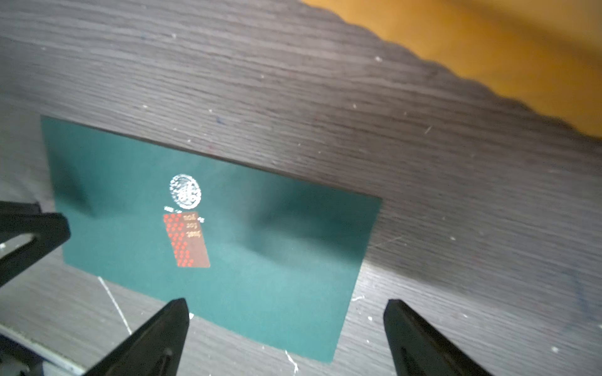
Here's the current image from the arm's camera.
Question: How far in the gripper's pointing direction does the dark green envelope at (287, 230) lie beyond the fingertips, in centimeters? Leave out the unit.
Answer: 3.6

